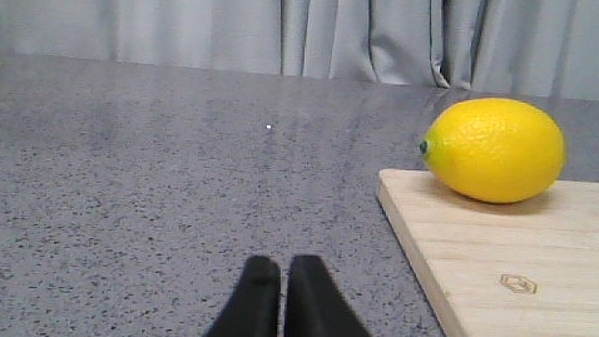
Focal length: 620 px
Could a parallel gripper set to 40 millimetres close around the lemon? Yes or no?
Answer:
No
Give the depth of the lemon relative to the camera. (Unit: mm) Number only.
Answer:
357
